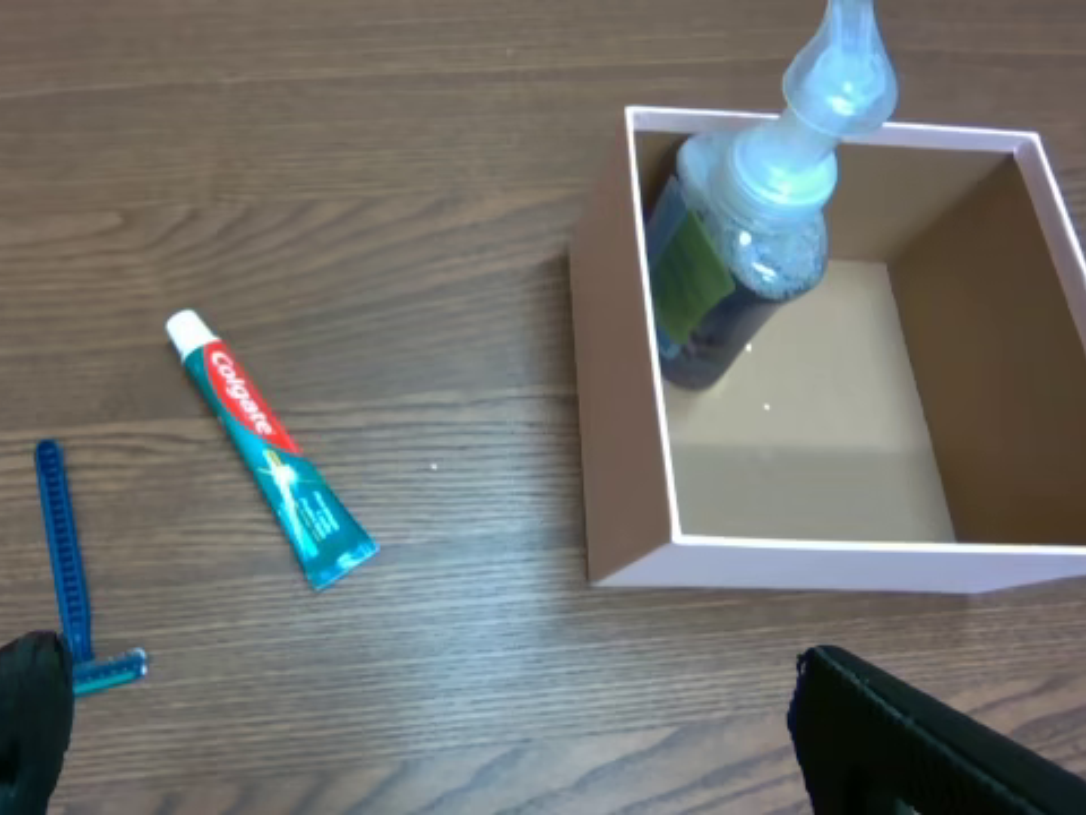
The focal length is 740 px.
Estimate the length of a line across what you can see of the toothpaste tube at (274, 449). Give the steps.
Physical size ≈ 14.5 cm
Endpoints: (191, 310), (347, 570)
Apparent size = √((347 - 191)² + (570 - 310)²) = 303 px
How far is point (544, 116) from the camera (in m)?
0.43
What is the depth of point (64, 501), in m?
0.33
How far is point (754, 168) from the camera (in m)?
0.26
